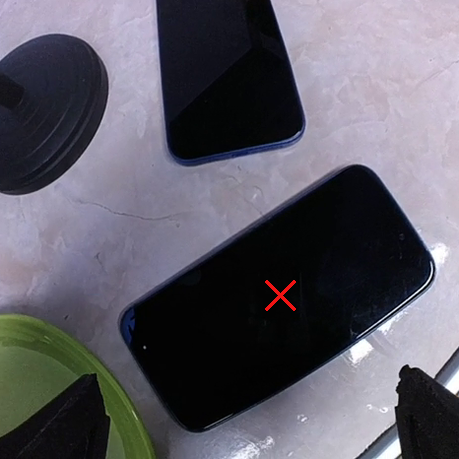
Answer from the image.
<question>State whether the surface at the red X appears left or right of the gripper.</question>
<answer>Right.</answer>
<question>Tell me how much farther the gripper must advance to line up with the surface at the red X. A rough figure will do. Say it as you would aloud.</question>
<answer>Six centimetres.</answer>
